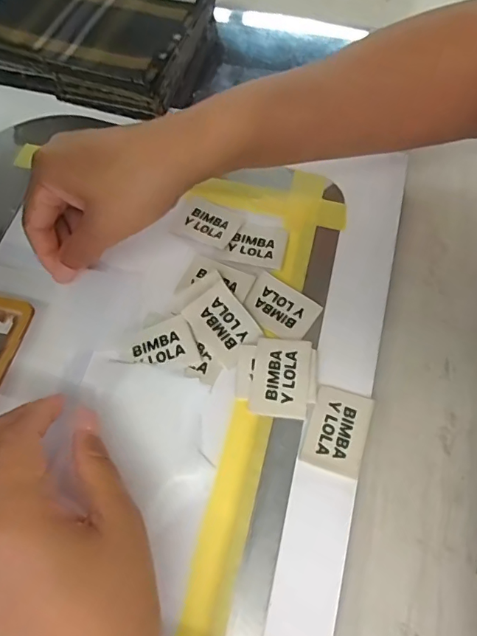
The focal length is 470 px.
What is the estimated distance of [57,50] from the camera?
1.221 feet

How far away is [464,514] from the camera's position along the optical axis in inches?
10.82

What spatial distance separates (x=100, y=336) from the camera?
1.021 ft

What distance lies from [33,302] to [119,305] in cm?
6.1

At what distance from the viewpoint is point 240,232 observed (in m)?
0.339

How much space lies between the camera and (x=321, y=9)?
49.1 cm

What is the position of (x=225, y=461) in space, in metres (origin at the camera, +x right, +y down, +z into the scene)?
(-0.007, 0.082, 0.274)

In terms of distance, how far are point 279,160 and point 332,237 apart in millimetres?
71

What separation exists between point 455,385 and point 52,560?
0.251m

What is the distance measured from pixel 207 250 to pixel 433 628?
0.258 metres

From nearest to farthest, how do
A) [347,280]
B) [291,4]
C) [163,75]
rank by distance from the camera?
[347,280] < [163,75] < [291,4]

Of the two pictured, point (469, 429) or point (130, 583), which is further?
point (469, 429)

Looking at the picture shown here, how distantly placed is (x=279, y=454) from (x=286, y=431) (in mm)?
14

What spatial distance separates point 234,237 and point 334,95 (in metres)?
0.115

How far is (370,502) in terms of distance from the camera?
279 mm

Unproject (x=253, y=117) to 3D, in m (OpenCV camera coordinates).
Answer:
(0.009, -0.116, 0.266)

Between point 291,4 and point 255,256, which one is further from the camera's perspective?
point 291,4

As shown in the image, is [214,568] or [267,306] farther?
[267,306]

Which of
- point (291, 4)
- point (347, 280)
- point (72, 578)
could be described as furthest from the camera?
point (291, 4)

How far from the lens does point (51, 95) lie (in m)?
0.408

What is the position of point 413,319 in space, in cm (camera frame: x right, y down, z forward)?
(12.2, 0.1, 32.6)

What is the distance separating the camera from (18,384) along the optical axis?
301 millimetres

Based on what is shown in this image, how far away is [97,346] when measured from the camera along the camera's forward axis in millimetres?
308
